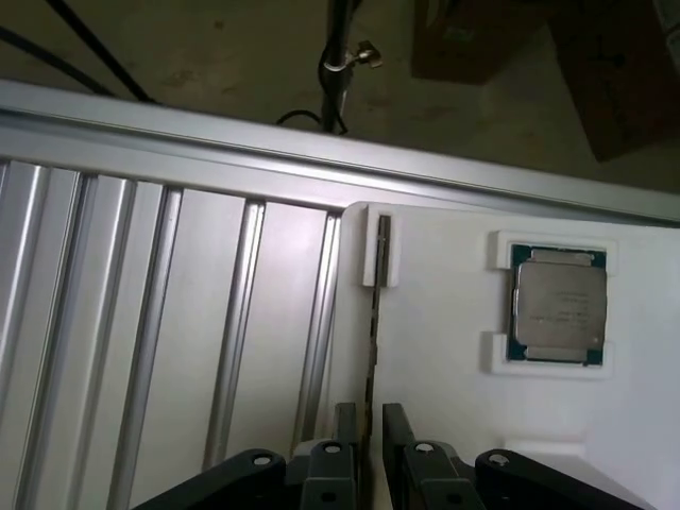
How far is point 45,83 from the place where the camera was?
1.013 metres

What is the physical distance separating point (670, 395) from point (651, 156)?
4.004ft

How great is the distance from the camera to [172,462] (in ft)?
0.629

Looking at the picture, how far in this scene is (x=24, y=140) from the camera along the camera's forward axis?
0.195m

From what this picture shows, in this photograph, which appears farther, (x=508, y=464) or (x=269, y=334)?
(x=269, y=334)

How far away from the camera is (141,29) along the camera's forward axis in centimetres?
104.5

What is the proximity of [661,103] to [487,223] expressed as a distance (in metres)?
0.991

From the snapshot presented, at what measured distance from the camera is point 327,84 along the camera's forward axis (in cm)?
41.8

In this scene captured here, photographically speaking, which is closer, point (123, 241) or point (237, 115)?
point (123, 241)

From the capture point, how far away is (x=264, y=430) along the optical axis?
0.196 metres

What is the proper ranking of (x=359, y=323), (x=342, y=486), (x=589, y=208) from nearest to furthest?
(x=342, y=486) < (x=359, y=323) < (x=589, y=208)

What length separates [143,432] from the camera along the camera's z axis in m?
0.191

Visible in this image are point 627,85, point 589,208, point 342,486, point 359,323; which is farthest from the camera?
point 627,85

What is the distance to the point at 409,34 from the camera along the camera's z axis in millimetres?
1113

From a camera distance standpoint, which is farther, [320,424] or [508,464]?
[320,424]

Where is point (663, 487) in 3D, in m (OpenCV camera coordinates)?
(0.154, 0.108, 0.197)

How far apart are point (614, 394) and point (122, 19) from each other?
4.187ft

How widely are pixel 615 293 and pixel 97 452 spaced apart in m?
0.256

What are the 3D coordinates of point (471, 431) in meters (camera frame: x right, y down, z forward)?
(0.061, 0.079, 0.192)

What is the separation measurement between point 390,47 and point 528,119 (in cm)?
41.8

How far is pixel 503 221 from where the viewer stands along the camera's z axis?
0.654ft

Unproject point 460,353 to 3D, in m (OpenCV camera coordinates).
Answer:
(0.057, 0.043, 0.194)
